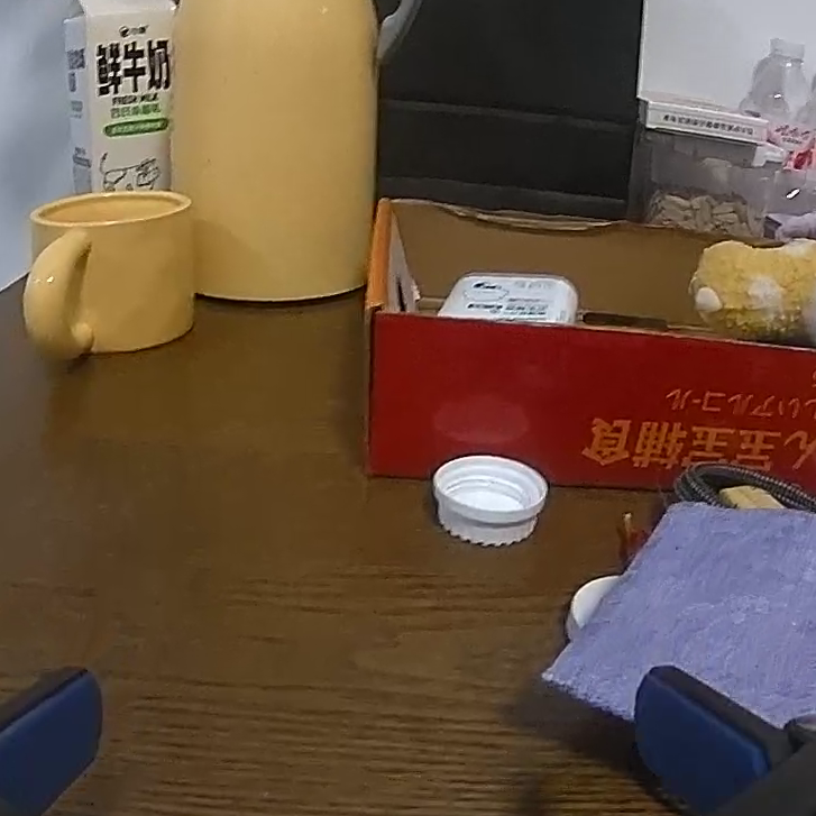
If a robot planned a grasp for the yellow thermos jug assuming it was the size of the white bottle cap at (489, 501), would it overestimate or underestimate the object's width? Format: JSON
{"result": "underestimate"}

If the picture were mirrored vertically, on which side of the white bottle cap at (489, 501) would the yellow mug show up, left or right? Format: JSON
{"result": "left"}

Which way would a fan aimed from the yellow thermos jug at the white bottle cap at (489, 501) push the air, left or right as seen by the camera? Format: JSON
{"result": "right"}

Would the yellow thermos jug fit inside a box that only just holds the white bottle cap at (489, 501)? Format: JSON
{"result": "no"}

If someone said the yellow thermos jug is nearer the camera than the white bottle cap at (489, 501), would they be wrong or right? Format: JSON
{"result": "wrong"}

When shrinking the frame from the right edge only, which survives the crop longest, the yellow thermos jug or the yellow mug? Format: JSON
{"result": "the yellow mug"}

